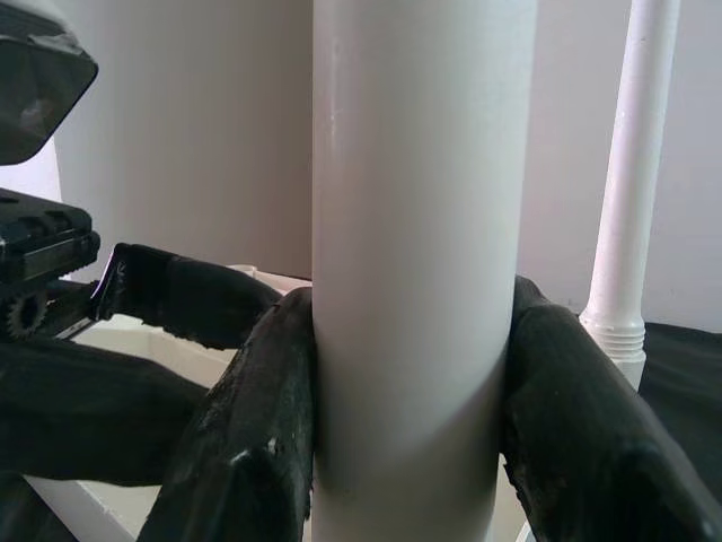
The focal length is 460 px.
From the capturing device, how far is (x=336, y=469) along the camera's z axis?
0.07 metres

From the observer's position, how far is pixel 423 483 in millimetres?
71

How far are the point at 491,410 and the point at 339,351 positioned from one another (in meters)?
0.03

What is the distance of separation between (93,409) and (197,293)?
73mm

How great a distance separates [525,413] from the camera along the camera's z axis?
6.5 cm

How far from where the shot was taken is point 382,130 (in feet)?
0.21

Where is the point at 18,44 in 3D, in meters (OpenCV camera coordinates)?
(-0.074, -0.048, 0.100)

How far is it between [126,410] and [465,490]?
0.06 meters

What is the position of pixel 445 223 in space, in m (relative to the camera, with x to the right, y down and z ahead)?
(0.012, -0.006, 0.064)

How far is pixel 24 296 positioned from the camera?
11.4 cm

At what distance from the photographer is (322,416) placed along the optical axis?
0.07 metres

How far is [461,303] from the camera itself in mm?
66

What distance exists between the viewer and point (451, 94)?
6.1 centimetres

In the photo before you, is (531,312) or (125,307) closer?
(531,312)

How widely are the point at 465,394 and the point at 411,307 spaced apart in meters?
0.02

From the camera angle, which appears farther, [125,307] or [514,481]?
[125,307]

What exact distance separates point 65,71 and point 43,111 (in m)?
0.01

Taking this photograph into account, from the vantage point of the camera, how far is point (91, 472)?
8.7 cm

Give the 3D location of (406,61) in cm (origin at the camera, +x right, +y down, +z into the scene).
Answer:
(0.6, -2.7, 6.0)

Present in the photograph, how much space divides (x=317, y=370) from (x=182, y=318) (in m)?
0.10
